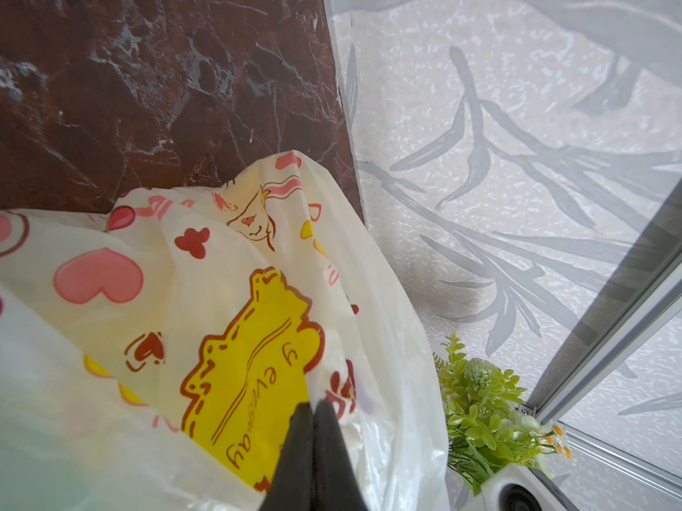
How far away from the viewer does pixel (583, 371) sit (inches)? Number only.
20.3
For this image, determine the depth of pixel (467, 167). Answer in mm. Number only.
409
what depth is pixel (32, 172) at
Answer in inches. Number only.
5.6
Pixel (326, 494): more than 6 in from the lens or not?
No
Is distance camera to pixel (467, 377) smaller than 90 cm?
Yes
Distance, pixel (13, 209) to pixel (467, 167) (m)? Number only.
0.450
